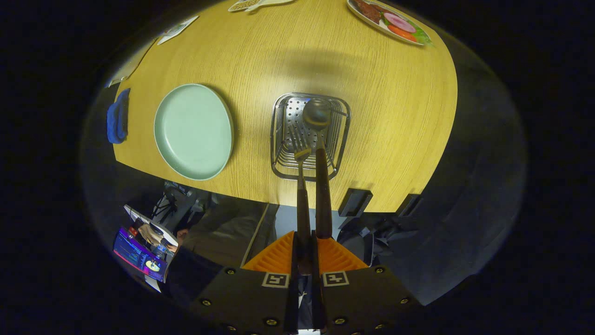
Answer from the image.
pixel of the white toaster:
no white toaster in view
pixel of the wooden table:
column 381, row 116
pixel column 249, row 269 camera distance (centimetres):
8
